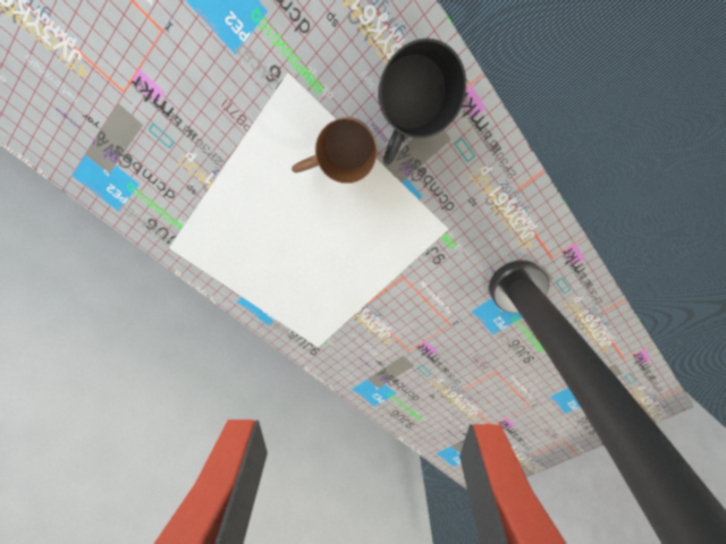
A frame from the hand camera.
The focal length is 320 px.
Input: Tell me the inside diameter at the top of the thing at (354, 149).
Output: ~6.8 centimeters.
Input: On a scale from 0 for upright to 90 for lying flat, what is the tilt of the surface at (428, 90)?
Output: ~90°.
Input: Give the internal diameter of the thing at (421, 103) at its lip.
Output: ~8.5 centimeters.
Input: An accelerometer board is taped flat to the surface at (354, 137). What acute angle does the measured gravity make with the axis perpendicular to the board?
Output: ~0°.
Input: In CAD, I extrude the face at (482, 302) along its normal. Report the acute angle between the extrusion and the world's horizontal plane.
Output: ~90°.
